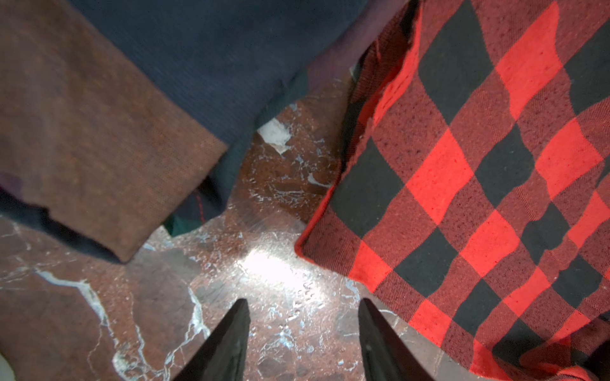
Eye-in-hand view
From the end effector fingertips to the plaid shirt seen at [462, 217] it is 12.4cm.
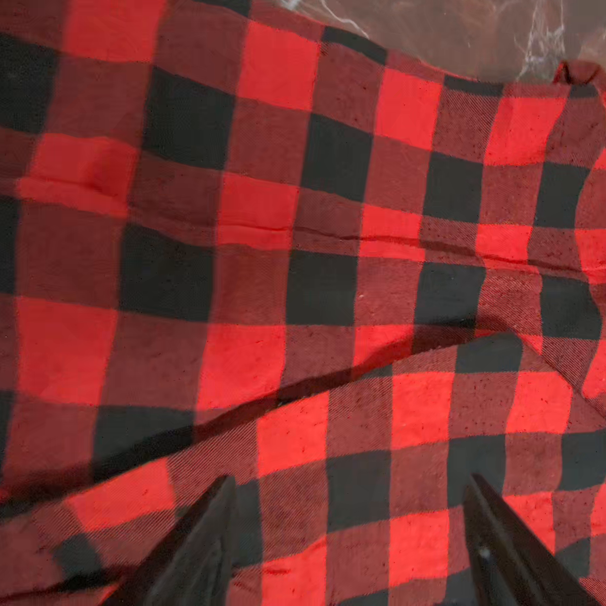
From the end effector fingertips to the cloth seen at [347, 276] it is 12.0cm.
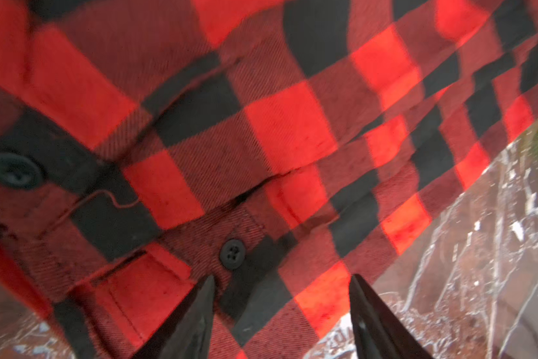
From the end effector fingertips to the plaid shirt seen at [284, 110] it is 7.5cm.
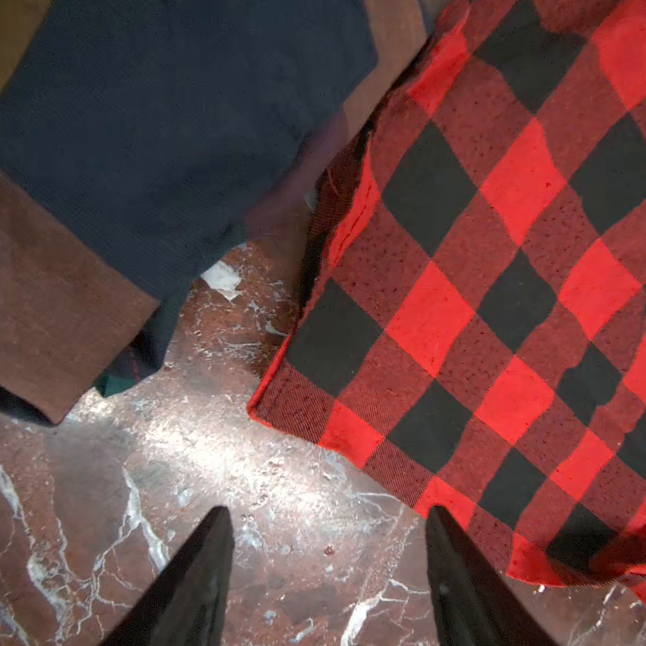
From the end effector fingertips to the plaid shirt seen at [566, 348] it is 18.3cm.
